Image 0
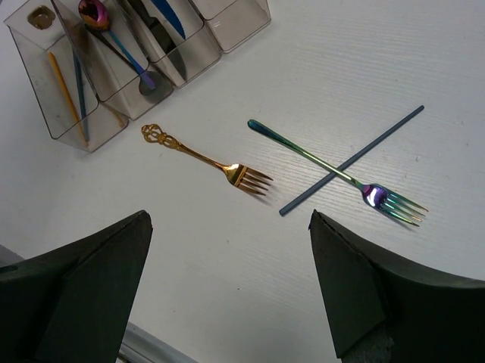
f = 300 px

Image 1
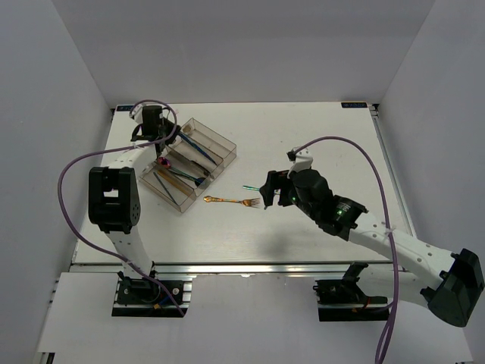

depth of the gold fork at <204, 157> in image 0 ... 36.5 cm
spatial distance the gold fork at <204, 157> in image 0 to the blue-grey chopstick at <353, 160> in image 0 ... 17.1 cm
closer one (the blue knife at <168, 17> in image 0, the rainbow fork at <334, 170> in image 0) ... the rainbow fork
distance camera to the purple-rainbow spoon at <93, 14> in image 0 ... 44.0 cm
